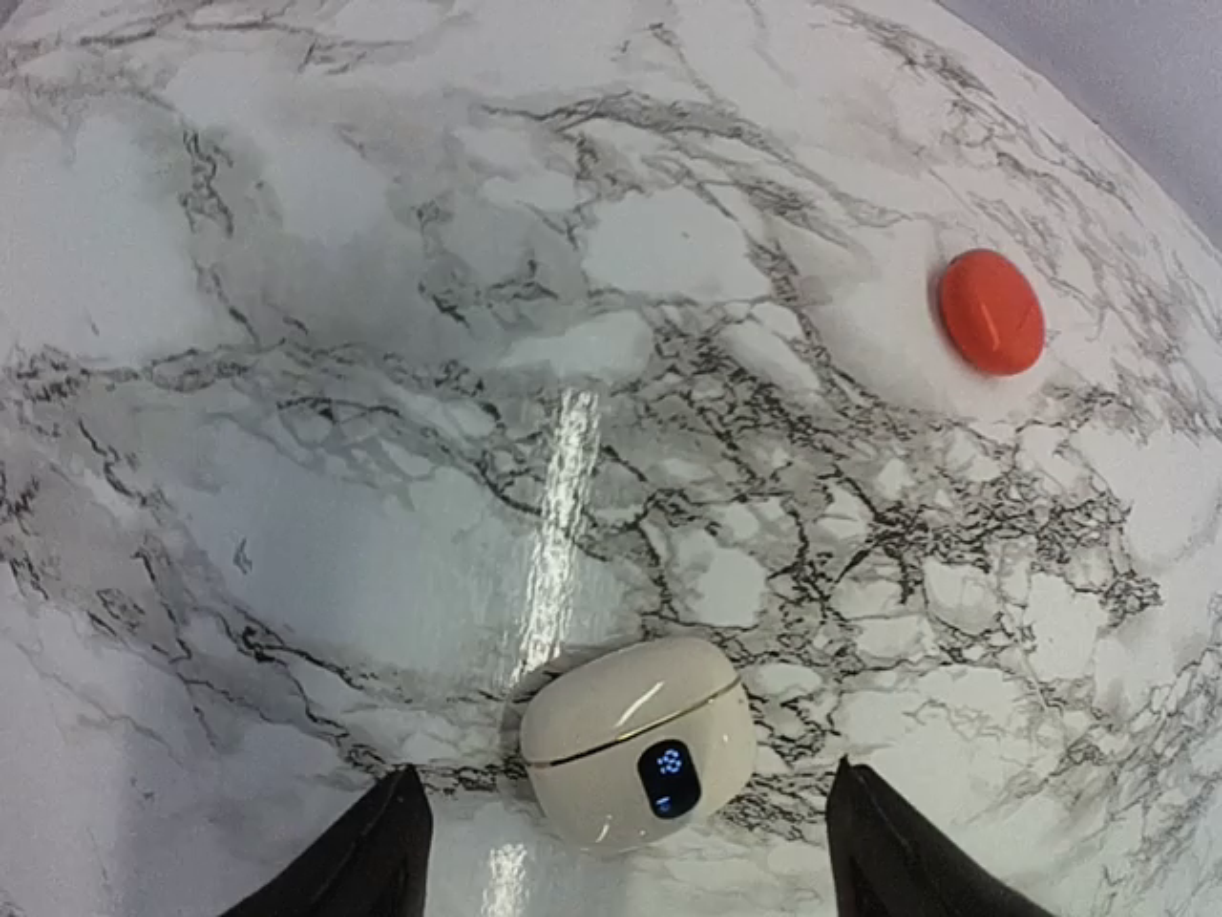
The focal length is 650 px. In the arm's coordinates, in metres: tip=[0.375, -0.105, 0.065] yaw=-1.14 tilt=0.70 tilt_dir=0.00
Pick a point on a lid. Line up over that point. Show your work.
Lid: at (634, 688)
Spot straight below the gripper: (573, 755)
Gap right in the picture: about 0.014 m
Gap up in the picture: about 0.014 m
Picture right, in the arm's axes = (cos(yaw), sin(yaw)) = (cos(-1.14), sin(-1.14)) = (0.418, -0.909)
Picture up, in the arm's axes = (-sin(yaw), cos(yaw)) = (0.909, 0.418)
Move = gap right * picture right + gap up * picture up = 0.014 * (0.418, -0.909) + 0.014 * (0.909, 0.418) = (0.019, -0.007) m
New position = tip + move = (0.375, -0.105) + (0.019, -0.007) = (0.394, -0.112) m
Length of the move = sqrt(0.019^2 + (-0.007)^2) = 0.02025 m
Lined up before moving (within 0.02 m)? 0.02025 >= 0.02, so no
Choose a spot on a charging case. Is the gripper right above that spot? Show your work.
Charging case: at (638, 740)
Spot straight below the gripper: (573, 755)
Gap right in the picture: about 0.014 m
Gap up in the picture: about 0.004 m
Picture right, in the arm's axes = (cos(yaw), sin(yaw)) = (cos(-1.14), sin(-1.14)) = (0.418, -0.909)
Picture up, in the arm's axes = (-sin(yaw), cos(yaw)) = (0.909, 0.418)
Move = gap right * picture right + gap up * picture up = 0.014 * (0.418, -0.909) + 0.004 * (0.909, 0.418) = (0.009, -0.011) m
New position = tip + move = (0.375, -0.105) + (0.009, -0.011) = (0.384, -0.116) m
Length of the move = sqrt(0.009^2 + (-0.011)^2) = 0.014 m
Lined up (within 0.02 m)? 0.014 < 0.02, so yes
